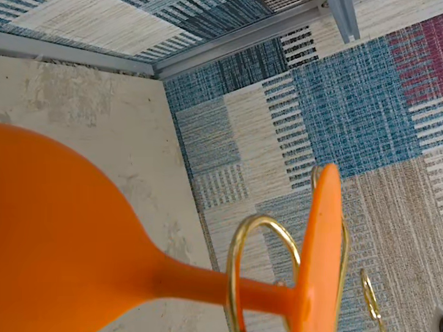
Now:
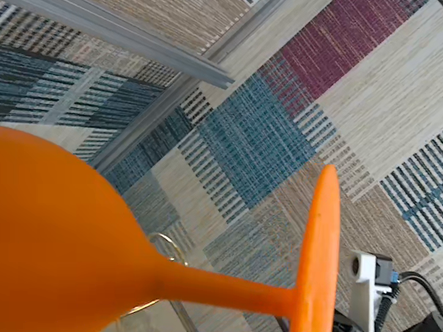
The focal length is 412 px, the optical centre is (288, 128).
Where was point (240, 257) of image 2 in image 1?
[295, 228]
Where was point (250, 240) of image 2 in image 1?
hidden
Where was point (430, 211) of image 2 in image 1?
out of view
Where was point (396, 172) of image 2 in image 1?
out of view
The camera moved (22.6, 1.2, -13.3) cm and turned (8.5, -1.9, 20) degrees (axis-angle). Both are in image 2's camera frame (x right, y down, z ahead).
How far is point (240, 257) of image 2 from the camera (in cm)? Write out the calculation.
Match in image 1: (295, 228)
Lens distortion: small, but non-square pixels can throw off triangulation
Depth by eye ~ 89.9 cm
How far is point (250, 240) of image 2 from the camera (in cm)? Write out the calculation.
Match in image 1: hidden, so can't triangulate
Depth by eye ~ 89.3 cm
